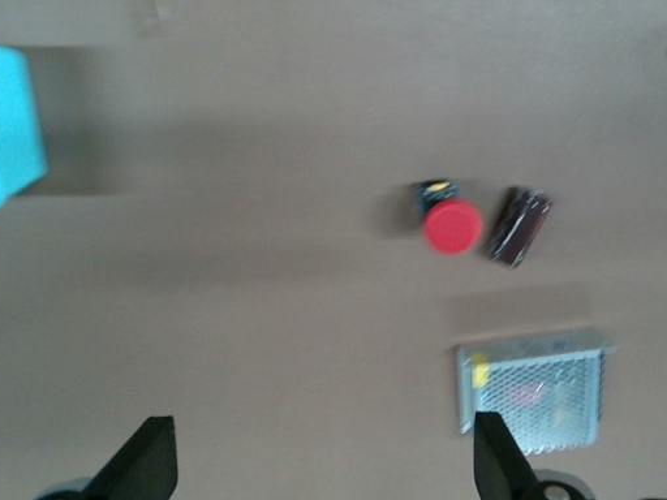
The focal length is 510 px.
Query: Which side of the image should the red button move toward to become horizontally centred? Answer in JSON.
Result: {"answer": "left"}
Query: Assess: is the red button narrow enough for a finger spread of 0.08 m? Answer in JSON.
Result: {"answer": true}
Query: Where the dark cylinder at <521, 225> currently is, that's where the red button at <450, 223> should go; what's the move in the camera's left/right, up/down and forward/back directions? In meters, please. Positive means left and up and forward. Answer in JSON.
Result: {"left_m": -0.068, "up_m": -0.001, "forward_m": 0.059}
